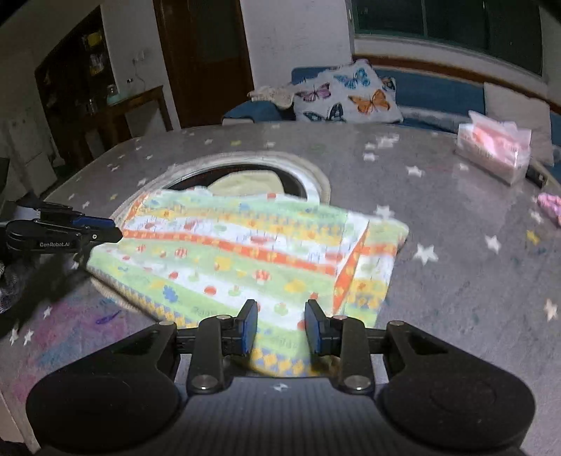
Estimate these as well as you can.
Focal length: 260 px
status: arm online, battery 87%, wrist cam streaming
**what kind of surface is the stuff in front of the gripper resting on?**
It's resting on a dark grey surface printed with small pale stars.

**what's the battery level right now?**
The battery is at 87%.

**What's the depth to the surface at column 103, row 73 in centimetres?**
200.3 cm

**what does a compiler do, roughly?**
Translates source code into machine code

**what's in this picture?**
A crumpled pastel patterned cloth lies on a dark star-print surface in front of black gripper fingers, with a butterfly-print cushion in the background.

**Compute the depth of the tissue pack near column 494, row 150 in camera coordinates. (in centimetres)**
27.1 cm

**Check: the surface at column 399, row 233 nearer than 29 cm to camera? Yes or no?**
yes

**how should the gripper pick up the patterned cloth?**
Pinch a raised fold and lift slowly

